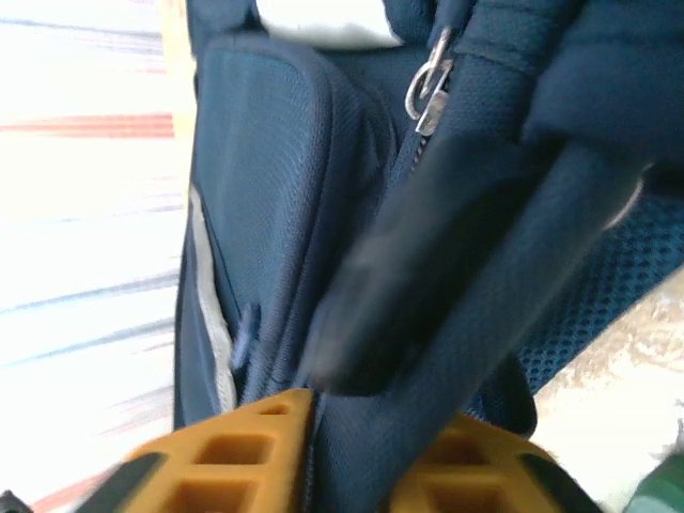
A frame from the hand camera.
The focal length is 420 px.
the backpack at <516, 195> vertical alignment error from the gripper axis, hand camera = 5 cm up.
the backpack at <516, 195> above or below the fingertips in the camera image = Above.
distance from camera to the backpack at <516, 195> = 7 cm.
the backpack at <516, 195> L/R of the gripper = Right.
